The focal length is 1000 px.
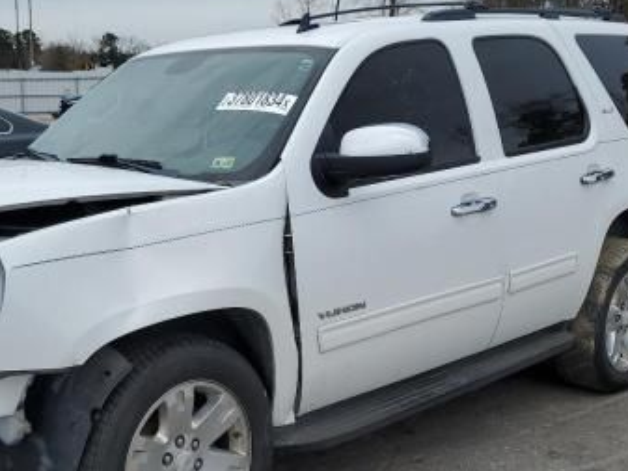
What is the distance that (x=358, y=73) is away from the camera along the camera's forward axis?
4.02m

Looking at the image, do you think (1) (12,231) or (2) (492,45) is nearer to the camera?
(1) (12,231)

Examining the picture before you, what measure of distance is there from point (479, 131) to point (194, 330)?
1686 mm

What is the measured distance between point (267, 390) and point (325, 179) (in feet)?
2.64

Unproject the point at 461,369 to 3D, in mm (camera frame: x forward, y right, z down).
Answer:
(4510, 653, 601)

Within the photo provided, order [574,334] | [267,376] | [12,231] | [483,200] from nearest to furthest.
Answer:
[12,231], [267,376], [483,200], [574,334]

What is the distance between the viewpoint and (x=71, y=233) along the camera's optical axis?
2.95 metres

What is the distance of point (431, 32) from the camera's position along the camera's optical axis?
4401 millimetres

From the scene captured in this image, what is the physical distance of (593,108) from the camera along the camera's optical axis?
515cm

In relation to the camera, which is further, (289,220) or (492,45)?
(492,45)

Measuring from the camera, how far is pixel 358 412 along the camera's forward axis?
3931mm

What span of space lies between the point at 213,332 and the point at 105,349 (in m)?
0.53

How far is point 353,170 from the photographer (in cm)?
361

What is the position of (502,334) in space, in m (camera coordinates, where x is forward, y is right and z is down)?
(4.69, 0.86, 0.46)

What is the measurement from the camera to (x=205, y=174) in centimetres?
369

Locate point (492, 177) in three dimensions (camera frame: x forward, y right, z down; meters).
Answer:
(4.43, 0.76, -0.24)

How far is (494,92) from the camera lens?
4603 mm

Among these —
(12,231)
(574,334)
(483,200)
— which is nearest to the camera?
(12,231)

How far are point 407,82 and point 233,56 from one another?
75cm

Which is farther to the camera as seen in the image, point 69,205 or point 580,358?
point 580,358

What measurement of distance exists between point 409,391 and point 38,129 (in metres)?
10.4

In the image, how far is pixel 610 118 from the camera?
5243mm

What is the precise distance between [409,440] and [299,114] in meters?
1.82
